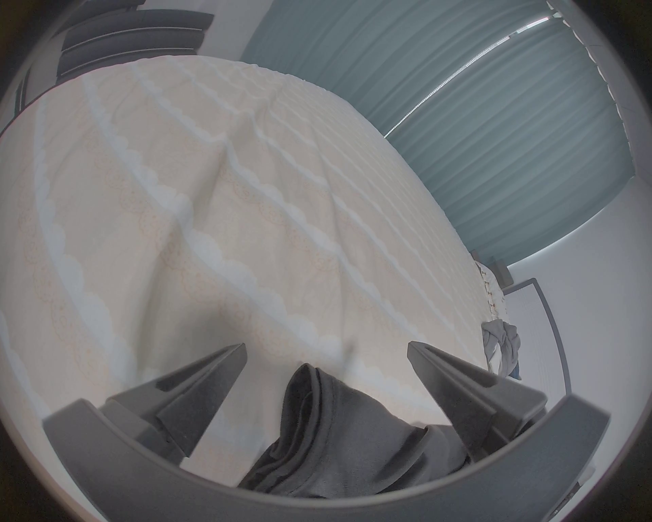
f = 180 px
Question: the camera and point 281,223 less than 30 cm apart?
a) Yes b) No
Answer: a) Yes

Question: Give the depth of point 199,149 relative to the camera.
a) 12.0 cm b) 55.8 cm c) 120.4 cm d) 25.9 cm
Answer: a) 12.0 cm

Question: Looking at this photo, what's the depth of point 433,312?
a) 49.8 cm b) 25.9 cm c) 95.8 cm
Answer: b) 25.9 cm

